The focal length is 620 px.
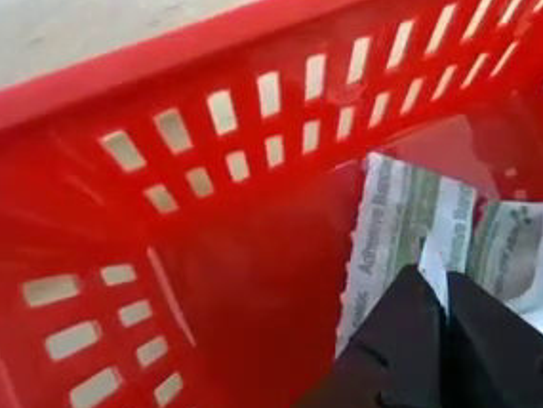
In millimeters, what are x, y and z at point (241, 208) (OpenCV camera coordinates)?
(-6, 1, 127)

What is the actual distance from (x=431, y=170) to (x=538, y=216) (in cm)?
2.5

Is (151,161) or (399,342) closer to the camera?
(399,342)

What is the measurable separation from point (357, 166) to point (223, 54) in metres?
0.059

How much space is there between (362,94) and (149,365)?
59 mm

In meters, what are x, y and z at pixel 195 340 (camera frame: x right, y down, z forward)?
(-0.014, 0.026, 0.125)

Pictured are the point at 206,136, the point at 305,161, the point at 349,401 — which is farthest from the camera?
the point at 305,161

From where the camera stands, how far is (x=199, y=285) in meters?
0.125

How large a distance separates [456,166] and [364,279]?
3.2 centimetres

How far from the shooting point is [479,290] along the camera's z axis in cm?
9.2

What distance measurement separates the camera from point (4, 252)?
8.2 centimetres

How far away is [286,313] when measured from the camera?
125mm

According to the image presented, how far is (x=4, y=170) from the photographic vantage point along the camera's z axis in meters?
0.080

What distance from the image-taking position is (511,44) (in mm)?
109

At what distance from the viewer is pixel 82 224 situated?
4.00 inches

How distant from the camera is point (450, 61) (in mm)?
105

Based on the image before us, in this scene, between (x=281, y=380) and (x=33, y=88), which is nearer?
(x=33, y=88)

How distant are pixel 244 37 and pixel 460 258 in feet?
0.228

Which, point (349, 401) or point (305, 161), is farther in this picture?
point (305, 161)

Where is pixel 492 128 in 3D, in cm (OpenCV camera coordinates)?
(4.9, -1.7, 13.0)

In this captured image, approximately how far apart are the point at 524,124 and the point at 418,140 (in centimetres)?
2.5

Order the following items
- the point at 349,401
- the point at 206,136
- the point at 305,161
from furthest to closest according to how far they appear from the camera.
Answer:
1. the point at 305,161
2. the point at 206,136
3. the point at 349,401

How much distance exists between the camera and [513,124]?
130 mm
